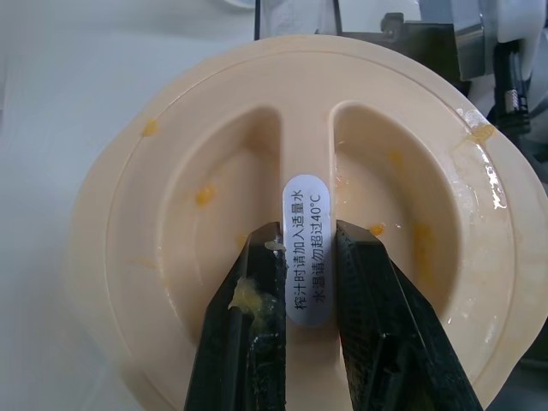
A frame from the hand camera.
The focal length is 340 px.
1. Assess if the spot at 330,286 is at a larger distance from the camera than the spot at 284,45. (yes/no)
No.
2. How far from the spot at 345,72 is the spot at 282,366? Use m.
0.091
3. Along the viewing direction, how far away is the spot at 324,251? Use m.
0.089
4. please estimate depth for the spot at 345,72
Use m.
0.110
